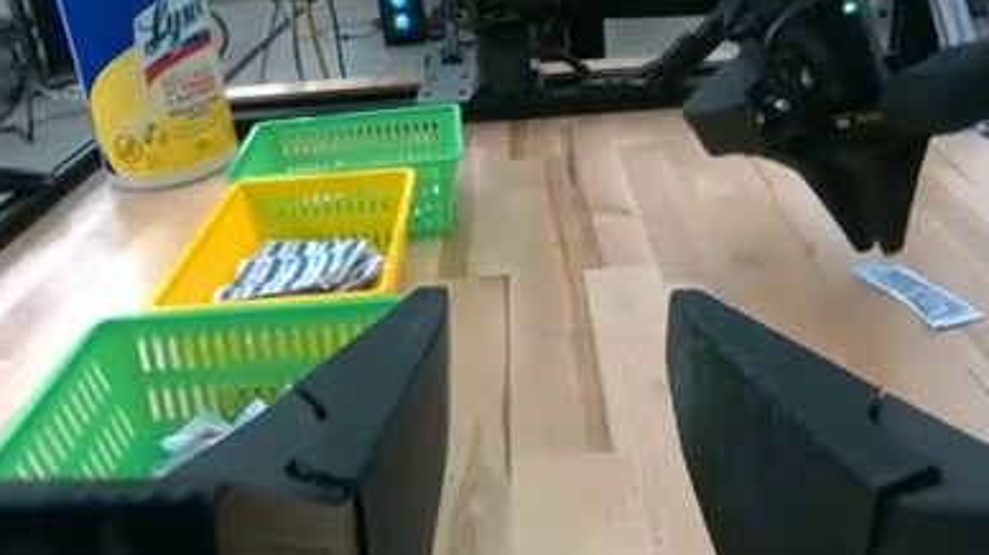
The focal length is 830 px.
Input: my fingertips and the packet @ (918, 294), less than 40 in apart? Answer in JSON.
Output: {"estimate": true}
